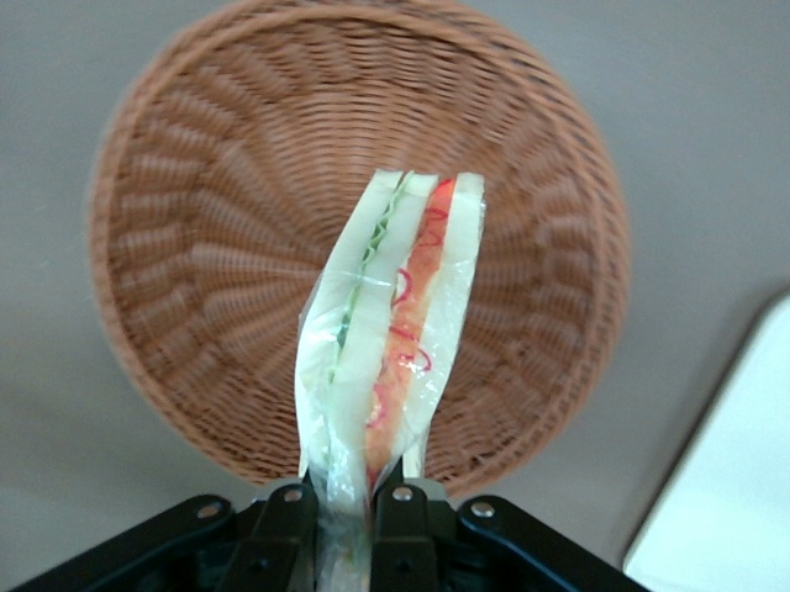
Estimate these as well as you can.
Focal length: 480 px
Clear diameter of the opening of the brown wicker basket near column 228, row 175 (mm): 270
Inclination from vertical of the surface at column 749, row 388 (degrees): 88
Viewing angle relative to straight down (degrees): 18
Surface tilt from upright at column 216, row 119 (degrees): 31
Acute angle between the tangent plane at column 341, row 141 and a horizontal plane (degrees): 5
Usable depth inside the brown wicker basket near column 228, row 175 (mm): 48
